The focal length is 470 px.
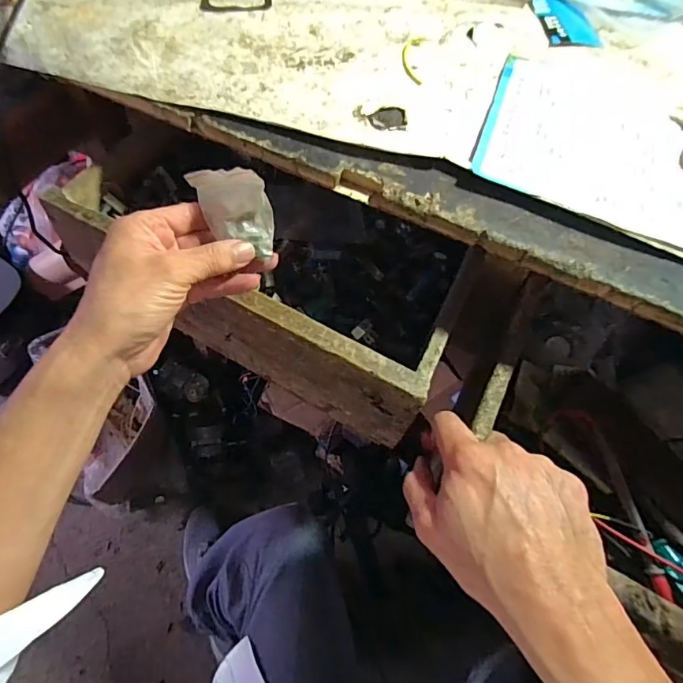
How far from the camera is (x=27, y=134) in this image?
538mm

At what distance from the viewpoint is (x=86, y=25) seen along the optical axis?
16.27 inches

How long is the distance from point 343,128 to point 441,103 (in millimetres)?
99

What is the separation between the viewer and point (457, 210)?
1.182 ft

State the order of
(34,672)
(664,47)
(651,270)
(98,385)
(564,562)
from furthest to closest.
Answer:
(34,672)
(664,47)
(651,270)
(564,562)
(98,385)

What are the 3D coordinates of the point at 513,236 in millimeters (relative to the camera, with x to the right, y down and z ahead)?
(123, -80, 357)

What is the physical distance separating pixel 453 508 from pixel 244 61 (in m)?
0.415

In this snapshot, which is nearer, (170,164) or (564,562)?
(564,562)

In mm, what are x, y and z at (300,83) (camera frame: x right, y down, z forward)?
(-38, -243, 407)

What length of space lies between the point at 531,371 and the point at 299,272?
0.239 m

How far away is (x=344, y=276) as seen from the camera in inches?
18.78

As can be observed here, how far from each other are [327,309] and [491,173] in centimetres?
19.0

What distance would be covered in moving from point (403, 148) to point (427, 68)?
0.422 ft

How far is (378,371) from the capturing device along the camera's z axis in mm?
374

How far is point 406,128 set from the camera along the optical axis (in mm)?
392

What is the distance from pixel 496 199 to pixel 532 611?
0.266 metres

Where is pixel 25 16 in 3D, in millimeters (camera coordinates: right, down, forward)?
(-331, -340, 409)

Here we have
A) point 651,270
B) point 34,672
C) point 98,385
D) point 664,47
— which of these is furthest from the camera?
point 34,672

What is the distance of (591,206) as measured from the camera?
14.67 inches

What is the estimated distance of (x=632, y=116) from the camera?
1.404ft

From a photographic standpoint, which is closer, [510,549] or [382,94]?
[510,549]

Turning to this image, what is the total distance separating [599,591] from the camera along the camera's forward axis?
311 mm

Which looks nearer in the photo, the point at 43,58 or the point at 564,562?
the point at 564,562
